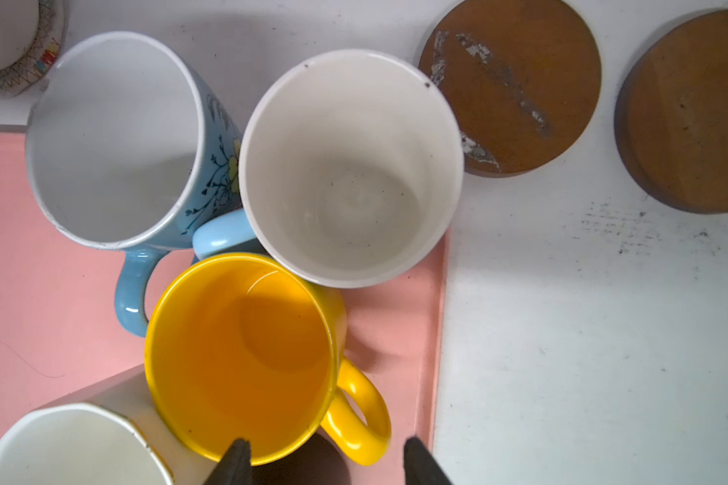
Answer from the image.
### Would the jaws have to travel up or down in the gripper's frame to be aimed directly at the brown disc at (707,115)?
up

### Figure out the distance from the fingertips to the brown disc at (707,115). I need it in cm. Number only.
27.9

